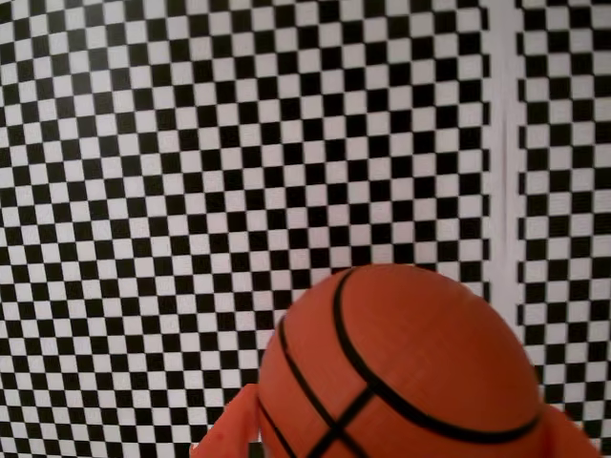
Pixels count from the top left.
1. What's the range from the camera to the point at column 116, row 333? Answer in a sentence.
The distance from the camera to the point at column 116, row 333 is 112 mm.
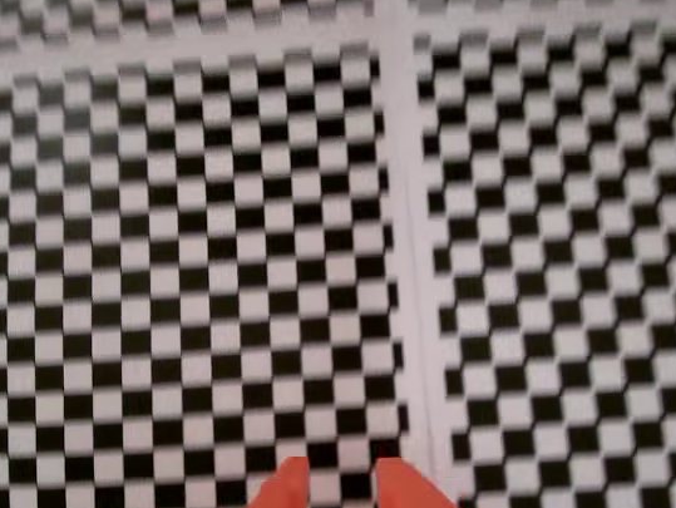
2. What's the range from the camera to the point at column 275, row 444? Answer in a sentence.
The distance from the camera to the point at column 275, row 444 is 91 mm.
